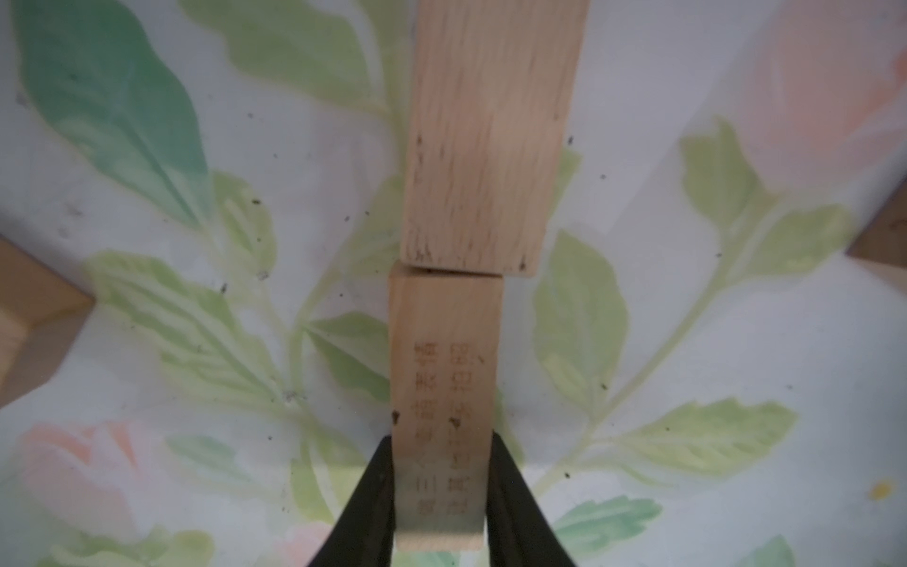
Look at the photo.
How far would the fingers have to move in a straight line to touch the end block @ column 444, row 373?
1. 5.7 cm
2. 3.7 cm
2

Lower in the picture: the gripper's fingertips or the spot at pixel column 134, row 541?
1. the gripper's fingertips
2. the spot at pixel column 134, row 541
2

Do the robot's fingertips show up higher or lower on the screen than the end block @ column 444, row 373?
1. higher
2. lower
2

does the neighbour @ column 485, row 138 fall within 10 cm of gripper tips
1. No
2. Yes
2

